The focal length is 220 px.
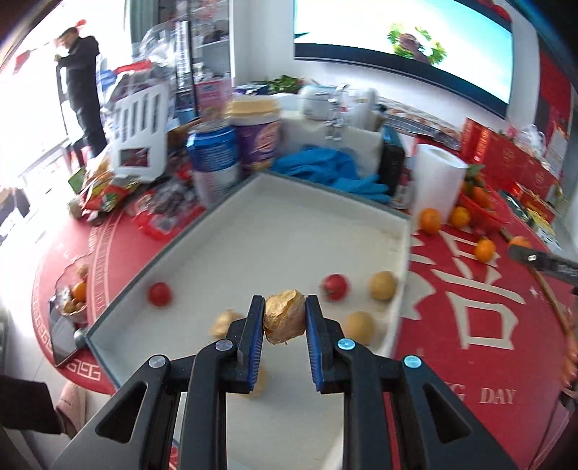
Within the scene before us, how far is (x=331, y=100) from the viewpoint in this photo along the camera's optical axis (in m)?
0.241

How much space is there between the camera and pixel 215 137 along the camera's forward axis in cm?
21.8

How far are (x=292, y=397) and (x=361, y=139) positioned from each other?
30.5cm

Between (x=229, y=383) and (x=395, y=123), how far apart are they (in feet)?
5.422

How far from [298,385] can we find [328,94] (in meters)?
0.319

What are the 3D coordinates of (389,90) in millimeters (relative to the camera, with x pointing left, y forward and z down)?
(-840, 1299, -1240)

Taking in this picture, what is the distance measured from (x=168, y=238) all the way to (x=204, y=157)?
106 mm

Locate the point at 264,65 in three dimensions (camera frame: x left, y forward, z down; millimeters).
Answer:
(171, 1488, -1606)

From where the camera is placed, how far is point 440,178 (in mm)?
227

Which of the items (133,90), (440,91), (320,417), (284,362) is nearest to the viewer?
(320,417)

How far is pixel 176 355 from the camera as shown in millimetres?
150

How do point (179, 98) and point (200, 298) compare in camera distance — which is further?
point (179, 98)

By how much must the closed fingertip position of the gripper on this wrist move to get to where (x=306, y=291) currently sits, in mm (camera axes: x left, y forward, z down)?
(-20, 67, 5)

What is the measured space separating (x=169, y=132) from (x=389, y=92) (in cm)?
178.8

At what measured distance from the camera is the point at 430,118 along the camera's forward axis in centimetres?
119.3

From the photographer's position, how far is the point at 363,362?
6.6cm

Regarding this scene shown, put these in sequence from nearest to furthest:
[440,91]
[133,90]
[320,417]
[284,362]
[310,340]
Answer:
[310,340] → [320,417] → [284,362] → [133,90] → [440,91]

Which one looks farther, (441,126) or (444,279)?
(441,126)

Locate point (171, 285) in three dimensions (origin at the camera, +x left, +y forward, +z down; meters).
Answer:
(0.111, 0.197, 0.038)

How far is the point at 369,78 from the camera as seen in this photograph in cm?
129.5

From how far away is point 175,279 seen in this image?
0.663 feet

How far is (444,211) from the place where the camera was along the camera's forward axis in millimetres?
258

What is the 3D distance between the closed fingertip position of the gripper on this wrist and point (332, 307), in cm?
7.2

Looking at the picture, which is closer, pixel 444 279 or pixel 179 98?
pixel 444 279

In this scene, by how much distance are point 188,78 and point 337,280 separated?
237.9cm

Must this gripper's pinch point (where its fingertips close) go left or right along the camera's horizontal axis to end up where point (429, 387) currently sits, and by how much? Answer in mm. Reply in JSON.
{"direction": "right", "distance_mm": 48}

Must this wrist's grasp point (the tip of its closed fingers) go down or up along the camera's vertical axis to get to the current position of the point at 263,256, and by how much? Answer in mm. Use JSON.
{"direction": "up", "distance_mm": 25}
